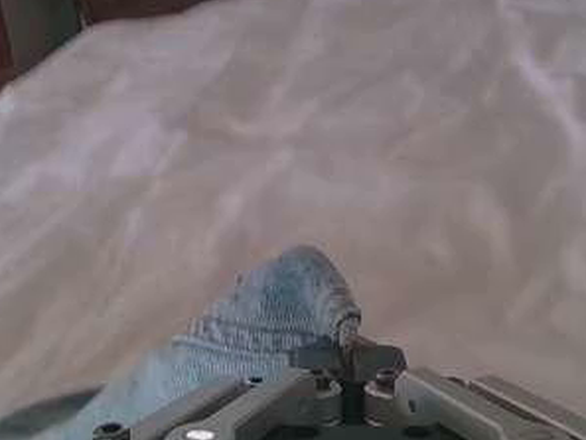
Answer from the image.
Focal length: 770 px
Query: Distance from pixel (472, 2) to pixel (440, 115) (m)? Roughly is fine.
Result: 0.46
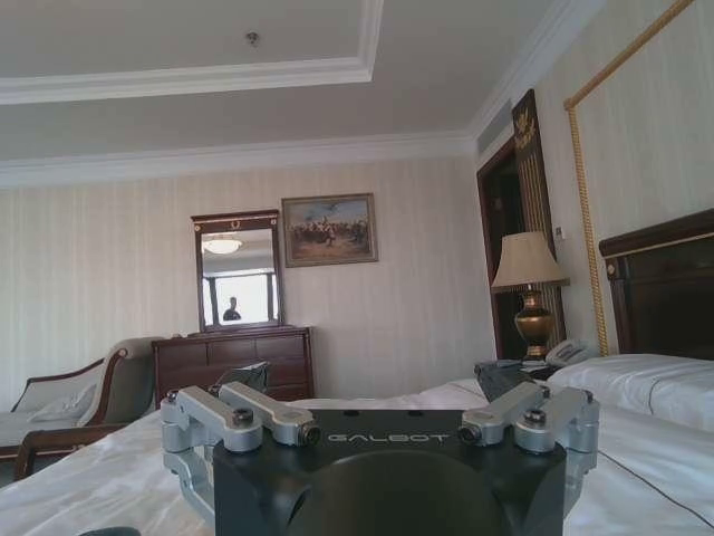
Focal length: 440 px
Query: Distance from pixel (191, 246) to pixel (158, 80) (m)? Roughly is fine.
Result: 1.35
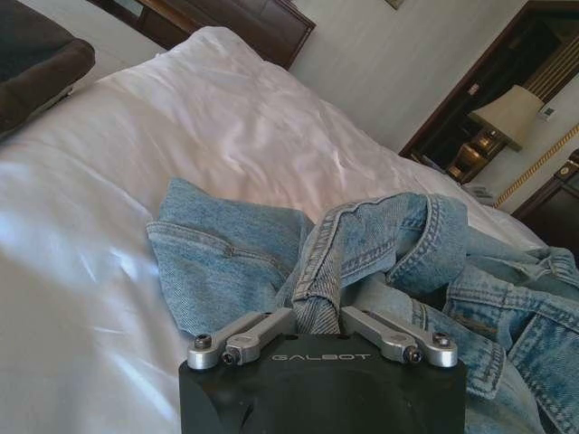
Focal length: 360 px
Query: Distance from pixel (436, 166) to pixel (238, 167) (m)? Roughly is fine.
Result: 2.27
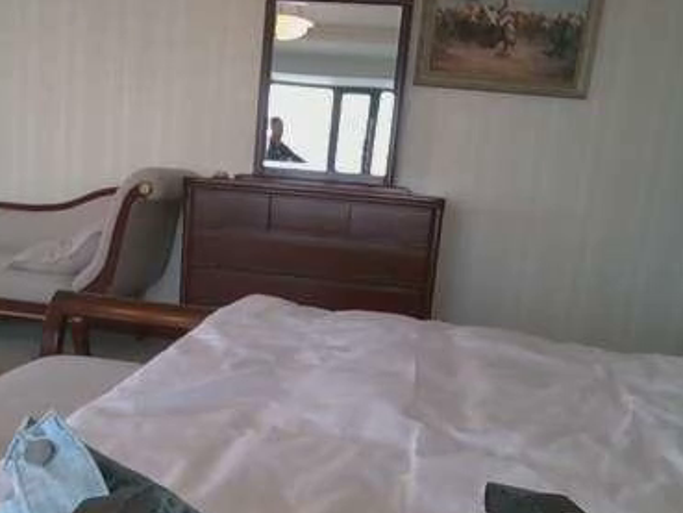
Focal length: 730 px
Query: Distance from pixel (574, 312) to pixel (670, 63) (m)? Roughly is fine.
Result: 1.18
